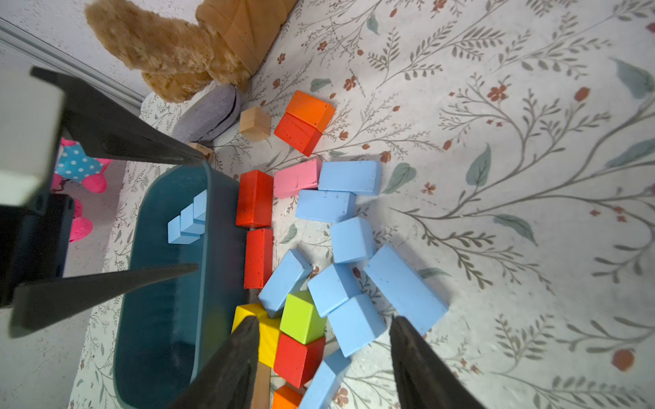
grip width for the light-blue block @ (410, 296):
1.2 inches
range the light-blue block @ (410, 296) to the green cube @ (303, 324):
3.6 inches
